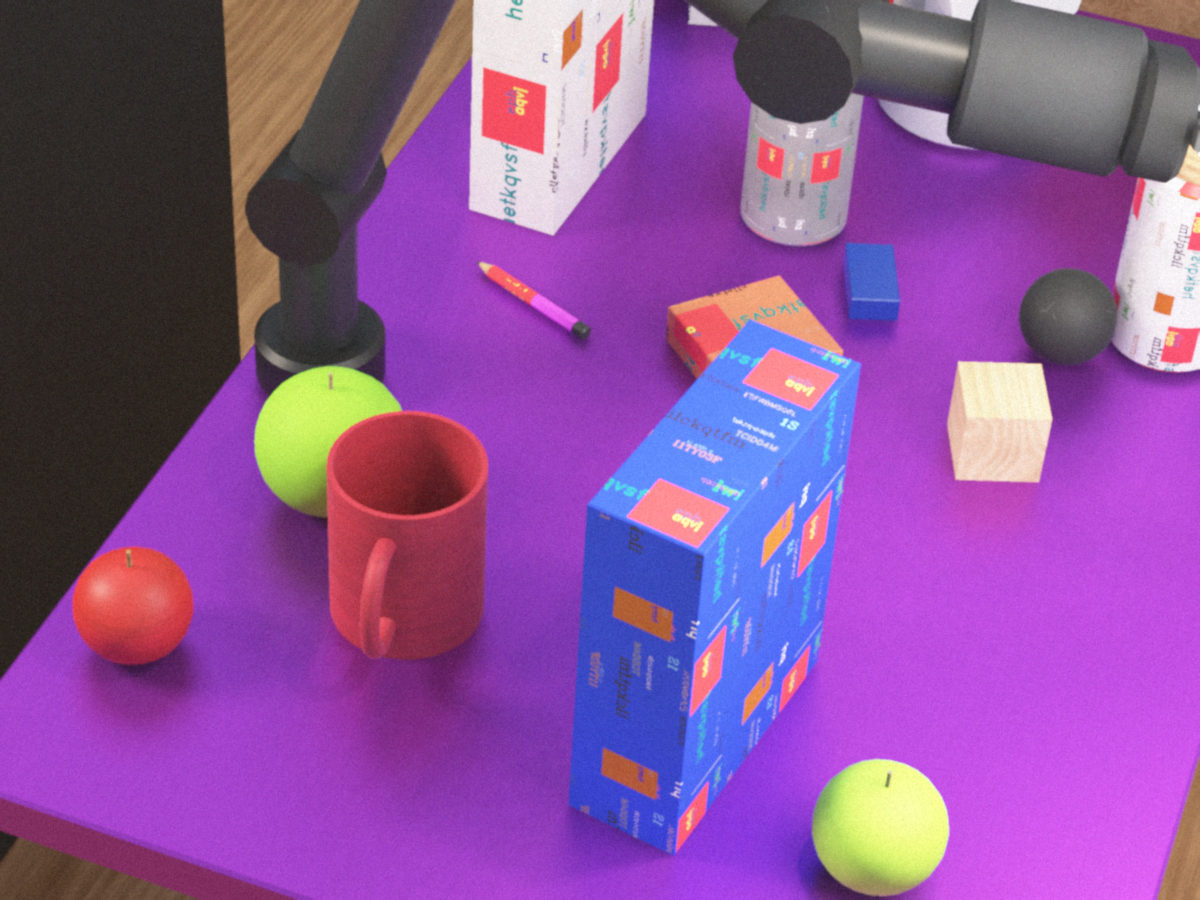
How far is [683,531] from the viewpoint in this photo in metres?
1.223

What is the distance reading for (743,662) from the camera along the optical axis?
133.0 centimetres

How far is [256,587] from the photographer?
57.95 inches

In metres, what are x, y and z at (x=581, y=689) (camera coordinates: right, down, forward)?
(-0.009, 0.113, 1.312)

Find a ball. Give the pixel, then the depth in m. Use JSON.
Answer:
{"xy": [1068, 317], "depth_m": 1.600}

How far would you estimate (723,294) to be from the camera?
1.632 meters

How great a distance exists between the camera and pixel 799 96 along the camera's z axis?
125.8 cm

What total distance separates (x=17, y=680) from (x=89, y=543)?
856 mm

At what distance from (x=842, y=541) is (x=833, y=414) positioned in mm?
224

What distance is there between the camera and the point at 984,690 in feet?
4.731

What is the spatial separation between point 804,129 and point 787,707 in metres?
0.391

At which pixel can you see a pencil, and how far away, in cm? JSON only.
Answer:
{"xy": [536, 300], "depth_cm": 164.9}

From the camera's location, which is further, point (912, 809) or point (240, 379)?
point (240, 379)

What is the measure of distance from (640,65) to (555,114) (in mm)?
135

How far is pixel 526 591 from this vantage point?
1479 millimetres

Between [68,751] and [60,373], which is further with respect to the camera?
[60,373]

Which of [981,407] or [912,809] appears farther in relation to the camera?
[981,407]

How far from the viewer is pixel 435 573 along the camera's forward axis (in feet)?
4.597

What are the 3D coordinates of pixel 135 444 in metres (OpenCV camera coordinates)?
(-0.382, -0.005, 2.294)
